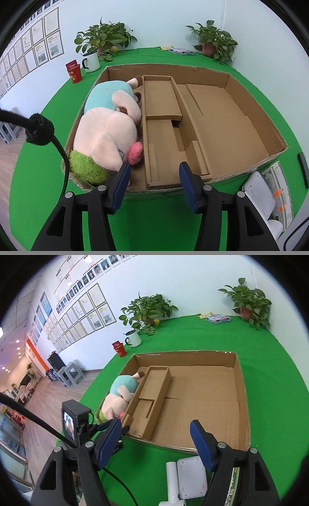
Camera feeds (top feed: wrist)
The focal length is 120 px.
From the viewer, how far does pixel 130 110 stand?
0.165 metres

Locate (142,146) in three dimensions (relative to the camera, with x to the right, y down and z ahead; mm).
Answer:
(-16, 15, 154)

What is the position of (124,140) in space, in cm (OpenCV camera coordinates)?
(-3.7, 0.8, 14.1)

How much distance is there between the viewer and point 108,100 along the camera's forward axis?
6.20 inches

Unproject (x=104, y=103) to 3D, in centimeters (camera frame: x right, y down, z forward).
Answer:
(-7.2, -4.4, 15.6)

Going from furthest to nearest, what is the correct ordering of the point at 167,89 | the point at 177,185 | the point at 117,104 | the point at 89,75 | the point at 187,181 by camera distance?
the point at 89,75 → the point at 167,89 → the point at 117,104 → the point at 177,185 → the point at 187,181

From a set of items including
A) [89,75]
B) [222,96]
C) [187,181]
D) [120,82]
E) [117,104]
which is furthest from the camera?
[89,75]

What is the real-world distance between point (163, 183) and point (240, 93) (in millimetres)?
393

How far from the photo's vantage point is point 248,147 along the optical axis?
22.7 cm

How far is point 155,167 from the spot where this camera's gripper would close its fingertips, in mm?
6

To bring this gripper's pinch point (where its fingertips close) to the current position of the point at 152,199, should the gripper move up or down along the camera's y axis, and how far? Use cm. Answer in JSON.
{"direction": "down", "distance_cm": 6.8}

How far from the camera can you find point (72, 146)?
13.9 cm

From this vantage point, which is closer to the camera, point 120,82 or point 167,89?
point 120,82

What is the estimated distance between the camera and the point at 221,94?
36.4 cm

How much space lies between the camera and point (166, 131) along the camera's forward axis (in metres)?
0.204

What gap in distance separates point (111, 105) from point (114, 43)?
0.768m

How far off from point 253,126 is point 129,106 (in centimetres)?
35.2

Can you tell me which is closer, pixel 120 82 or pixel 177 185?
pixel 177 185

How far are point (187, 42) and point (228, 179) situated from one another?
1.242m

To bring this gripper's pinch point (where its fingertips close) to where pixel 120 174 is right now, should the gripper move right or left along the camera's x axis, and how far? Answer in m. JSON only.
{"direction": "left", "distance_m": 0.029}

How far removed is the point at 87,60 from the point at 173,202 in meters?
0.683

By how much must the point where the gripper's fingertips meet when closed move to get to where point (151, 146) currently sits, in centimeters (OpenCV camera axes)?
(-0.3, -2.0, 2.3)

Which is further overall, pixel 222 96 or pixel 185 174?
pixel 222 96

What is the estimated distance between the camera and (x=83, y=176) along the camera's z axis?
4.71 inches

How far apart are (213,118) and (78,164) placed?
0.307m

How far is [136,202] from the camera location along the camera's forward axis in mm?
163

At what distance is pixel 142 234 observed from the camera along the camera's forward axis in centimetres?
13.1
